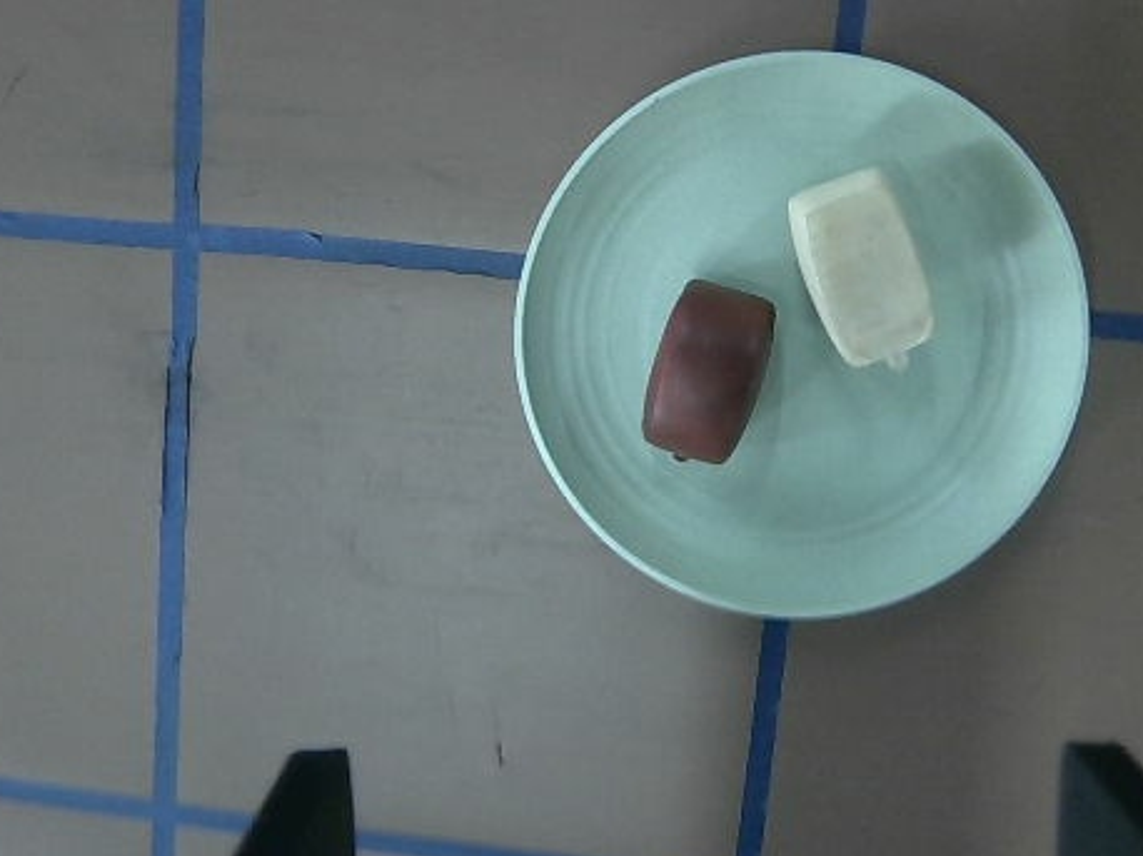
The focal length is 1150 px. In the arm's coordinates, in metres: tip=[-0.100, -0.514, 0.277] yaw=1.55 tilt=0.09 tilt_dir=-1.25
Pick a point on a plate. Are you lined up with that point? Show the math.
Plate: at (869, 480)
Where the gripper would land: (706, 431)
Gap right in the image ≈ 0.061 m
Gap up in the image ≈ -0.026 m
Image right, in the arm's axes = (cos(yaw), sin(yaw)) = (cos(1.55), sin(1.55)) = (0.021, 1.000)
Image up, in the arm's axes = (-sin(yaw), cos(yaw)) = (-1.000, 0.021)
Move = gap right × image right + gap up × image up = 0.061 × (0.021, 1.000) + (-0.026) × (-1.000, 0.021) = (0.027, 0.060) m
New position = tip + move = (-0.100, -0.514) + (0.027, 0.060) = (-0.073, -0.454) m
Distance to move = √(0.027² + 0.060²) = 0.066 m
Lined up (within 0.02 m)? 0.066 ≥ 0.02, so no
